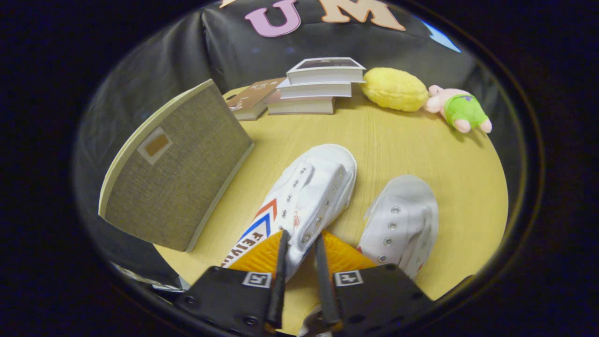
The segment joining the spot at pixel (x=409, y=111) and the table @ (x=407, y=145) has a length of one hundred twenty-nine millimetres.
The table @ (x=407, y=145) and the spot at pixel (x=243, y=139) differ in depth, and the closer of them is the table @ (x=407, y=145).
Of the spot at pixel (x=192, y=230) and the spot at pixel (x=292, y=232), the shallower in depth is the spot at pixel (x=292, y=232).
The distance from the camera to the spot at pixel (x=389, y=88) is two hundred thirty-three millimetres.
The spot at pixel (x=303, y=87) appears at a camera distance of two hundred eighty millimetres.
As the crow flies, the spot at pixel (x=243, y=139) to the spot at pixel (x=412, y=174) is three hundred four millimetres.
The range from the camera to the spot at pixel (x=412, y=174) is one hundred ninety-six millimetres.
